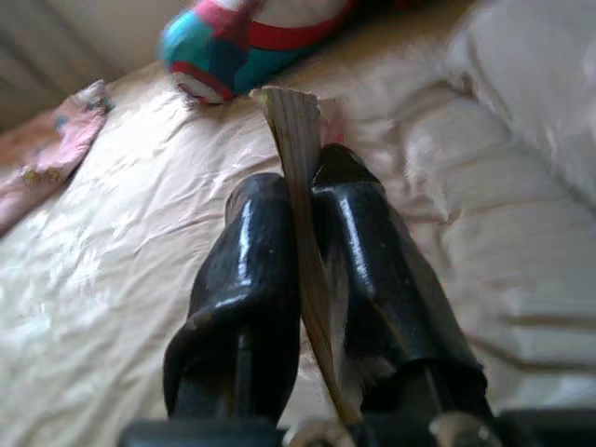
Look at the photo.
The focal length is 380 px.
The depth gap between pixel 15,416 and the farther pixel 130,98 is 66 cm.
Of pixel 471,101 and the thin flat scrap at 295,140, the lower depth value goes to the thin flat scrap at 295,140.
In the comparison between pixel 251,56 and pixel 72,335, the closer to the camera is pixel 72,335.
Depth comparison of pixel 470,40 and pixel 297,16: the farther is pixel 297,16.
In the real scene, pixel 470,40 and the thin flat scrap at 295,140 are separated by 49 cm, point to point.
